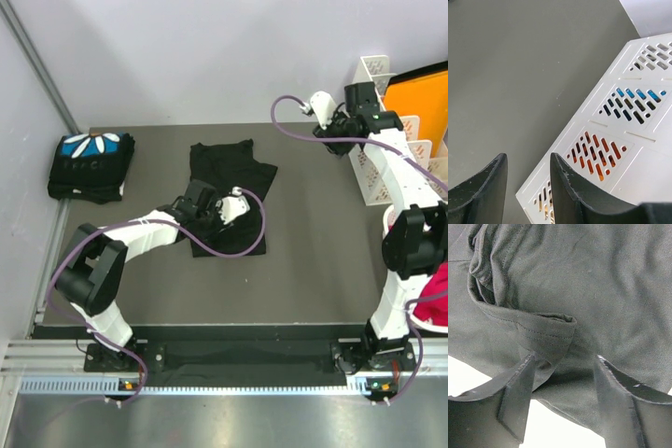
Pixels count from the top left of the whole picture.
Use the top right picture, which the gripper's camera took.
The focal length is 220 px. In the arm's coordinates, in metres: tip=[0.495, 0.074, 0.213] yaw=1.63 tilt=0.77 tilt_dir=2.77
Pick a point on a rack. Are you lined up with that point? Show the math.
Rack: at (648, 131)
Spot straight below the gripper: (480, 118)
Offset right in the image ≈ 0.155 m
Offset up in the image ≈ -0.001 m
Image right, in the arm's axes = (cos(yaw), sin(yaw)) = (cos(1.63), sin(1.63)) = (-0.059, 0.998)
Image up, in the arm's axes = (-sin(yaw), cos(yaw)) = (-0.998, -0.059)
Move = offset right × image right + offset up × image up = 0.155 × (-0.059, 0.998) + (-0.001) × (-0.998, -0.059) = (-0.008, 0.155) m
Target = tip + move = (0.495, 0.074) + (-0.008, 0.155) = (0.487, 0.229) m
Distance to move = √((-0.008)² + 0.155²) = 0.155 m
Lined up (within 0.02 m)? 0.155 ≥ 0.02, so no
